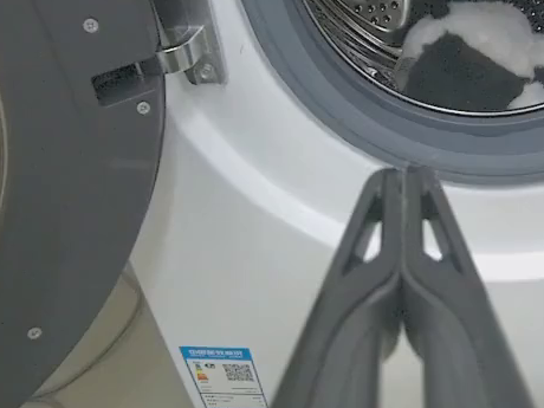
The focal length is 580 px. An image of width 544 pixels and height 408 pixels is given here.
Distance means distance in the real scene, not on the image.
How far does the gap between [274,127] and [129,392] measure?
1.464 ft

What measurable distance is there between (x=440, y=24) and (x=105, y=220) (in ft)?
1.140

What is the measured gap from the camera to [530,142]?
1.325ft

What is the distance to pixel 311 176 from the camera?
1.498 feet

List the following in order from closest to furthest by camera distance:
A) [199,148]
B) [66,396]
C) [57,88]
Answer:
1. [57,88]
2. [199,148]
3. [66,396]

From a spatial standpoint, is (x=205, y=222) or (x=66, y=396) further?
(x=66, y=396)

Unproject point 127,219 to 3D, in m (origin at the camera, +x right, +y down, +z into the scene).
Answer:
(-0.090, 0.009, 0.404)

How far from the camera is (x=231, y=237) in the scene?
1.594 feet

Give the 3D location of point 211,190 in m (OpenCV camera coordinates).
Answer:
(-0.044, -0.010, 0.461)

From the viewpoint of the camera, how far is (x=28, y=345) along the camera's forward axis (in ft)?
1.337

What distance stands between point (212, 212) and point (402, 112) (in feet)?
0.561

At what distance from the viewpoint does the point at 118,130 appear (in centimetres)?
37.1

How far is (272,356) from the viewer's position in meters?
0.571

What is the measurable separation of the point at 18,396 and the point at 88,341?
1.384 ft

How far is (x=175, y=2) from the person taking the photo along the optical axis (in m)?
0.390

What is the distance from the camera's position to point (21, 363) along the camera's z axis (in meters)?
0.411

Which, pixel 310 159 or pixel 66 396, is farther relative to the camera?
pixel 66 396

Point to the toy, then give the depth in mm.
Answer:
[479,59], 528 mm
